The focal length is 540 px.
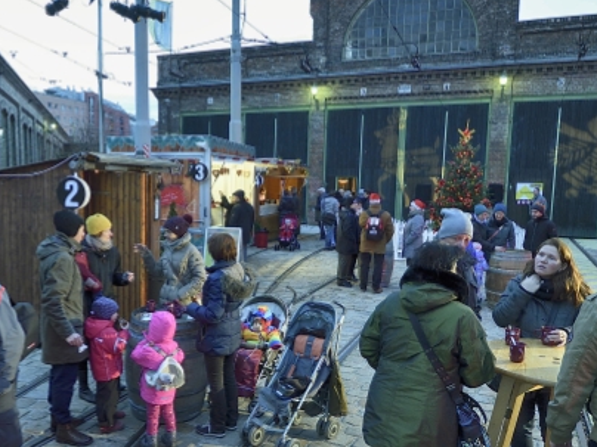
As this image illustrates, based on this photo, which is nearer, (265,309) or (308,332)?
(308,332)

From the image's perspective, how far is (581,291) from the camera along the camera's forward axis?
4373 millimetres

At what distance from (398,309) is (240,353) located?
289 centimetres

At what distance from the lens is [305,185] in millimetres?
25730

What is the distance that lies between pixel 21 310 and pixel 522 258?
8683 millimetres

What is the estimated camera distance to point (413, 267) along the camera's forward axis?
3292 millimetres

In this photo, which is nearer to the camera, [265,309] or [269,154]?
[265,309]

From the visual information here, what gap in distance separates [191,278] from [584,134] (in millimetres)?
21520

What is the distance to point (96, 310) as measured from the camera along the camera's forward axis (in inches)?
194

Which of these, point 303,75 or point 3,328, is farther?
point 303,75

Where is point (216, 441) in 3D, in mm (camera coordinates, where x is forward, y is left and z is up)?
(5092, 806, -2094)

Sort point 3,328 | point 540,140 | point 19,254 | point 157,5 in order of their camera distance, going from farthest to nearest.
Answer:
point 540,140 → point 157,5 → point 19,254 → point 3,328

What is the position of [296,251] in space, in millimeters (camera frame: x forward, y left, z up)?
(16988, 162, -880)

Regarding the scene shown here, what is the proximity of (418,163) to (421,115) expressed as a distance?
2.03 m

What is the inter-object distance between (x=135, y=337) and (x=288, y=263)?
31.8ft

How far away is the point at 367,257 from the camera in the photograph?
11535mm

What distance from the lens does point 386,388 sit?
10.8 ft

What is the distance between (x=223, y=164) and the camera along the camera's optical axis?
15.9 meters

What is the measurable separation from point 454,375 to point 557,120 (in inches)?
878

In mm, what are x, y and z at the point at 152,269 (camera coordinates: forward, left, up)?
(6310, 1770, -551)

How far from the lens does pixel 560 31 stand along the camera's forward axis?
73.9ft

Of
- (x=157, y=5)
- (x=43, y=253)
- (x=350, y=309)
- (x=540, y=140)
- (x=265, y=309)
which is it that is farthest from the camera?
(x=540, y=140)

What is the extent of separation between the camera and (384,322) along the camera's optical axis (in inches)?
131
